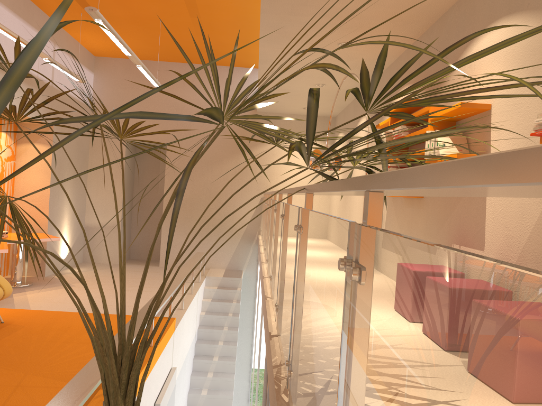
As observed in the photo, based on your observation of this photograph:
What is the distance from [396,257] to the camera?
0.58 metres

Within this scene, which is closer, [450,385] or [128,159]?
[450,385]

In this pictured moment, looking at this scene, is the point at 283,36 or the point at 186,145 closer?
the point at 283,36

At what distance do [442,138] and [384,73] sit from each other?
9.39ft

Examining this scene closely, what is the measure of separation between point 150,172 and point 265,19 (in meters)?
6.67

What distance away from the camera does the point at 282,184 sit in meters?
9.93

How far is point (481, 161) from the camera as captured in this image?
1.40ft

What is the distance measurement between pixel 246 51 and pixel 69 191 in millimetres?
4252

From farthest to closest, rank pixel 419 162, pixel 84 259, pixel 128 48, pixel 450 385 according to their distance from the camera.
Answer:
pixel 84 259, pixel 128 48, pixel 419 162, pixel 450 385

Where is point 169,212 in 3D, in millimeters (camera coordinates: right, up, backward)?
(-2128, -206, -9857)

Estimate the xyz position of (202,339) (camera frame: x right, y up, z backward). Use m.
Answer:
(-1.18, -2.36, -8.11)

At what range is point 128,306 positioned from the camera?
646 cm

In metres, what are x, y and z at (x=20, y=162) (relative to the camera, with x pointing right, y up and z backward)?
(-4.27, 0.70, -7.99)

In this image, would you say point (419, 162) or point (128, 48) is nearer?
point (419, 162)

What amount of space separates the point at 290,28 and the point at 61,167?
5449 mm

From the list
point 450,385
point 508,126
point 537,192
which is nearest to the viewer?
point 450,385

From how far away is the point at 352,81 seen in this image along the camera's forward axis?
6896 millimetres

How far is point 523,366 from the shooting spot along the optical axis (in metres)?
0.30

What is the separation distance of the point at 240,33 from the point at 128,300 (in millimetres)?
4603

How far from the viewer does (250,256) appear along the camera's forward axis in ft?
32.6

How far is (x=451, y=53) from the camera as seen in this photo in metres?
4.02

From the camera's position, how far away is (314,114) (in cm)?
123

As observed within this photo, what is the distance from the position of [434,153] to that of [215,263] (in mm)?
6944
